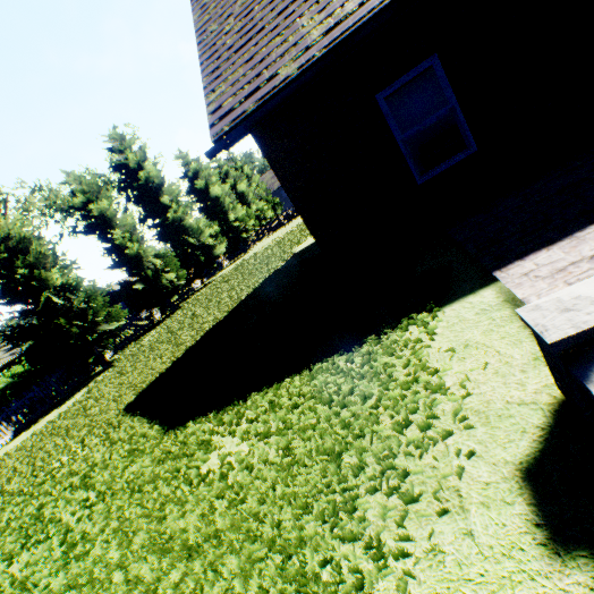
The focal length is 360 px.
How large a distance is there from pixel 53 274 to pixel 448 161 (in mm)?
17724

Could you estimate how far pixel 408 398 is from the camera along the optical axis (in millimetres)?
3095

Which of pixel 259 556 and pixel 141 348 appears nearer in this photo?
pixel 259 556

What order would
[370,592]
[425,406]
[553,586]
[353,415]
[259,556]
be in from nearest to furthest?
[553,586], [370,592], [259,556], [425,406], [353,415]

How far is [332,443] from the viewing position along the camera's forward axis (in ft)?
10.1

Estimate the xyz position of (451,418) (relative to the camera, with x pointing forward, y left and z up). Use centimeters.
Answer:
(257, -113, -90)

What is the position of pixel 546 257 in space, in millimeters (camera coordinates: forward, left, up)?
(3479, -2418, 365)

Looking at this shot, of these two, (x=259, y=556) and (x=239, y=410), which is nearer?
(x=259, y=556)

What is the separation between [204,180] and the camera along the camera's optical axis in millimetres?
39712

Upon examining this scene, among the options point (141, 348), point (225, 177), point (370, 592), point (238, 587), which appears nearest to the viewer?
point (370, 592)

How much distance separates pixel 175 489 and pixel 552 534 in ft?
11.4

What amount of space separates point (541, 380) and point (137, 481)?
464 cm

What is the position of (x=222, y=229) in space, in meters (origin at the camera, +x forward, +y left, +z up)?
(39.50, 7.92, 7.05)

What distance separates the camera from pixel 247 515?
2.87 meters

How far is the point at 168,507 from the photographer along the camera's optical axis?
11.8 ft

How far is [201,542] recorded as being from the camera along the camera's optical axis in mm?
2958

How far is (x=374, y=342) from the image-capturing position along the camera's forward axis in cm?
417

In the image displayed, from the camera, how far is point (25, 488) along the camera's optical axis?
7.36 metres

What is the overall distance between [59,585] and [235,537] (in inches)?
90.3

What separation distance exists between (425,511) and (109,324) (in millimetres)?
19154

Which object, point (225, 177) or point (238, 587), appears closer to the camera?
point (238, 587)

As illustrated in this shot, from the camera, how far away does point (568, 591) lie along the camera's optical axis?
1484 mm

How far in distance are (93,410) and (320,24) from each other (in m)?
10.5
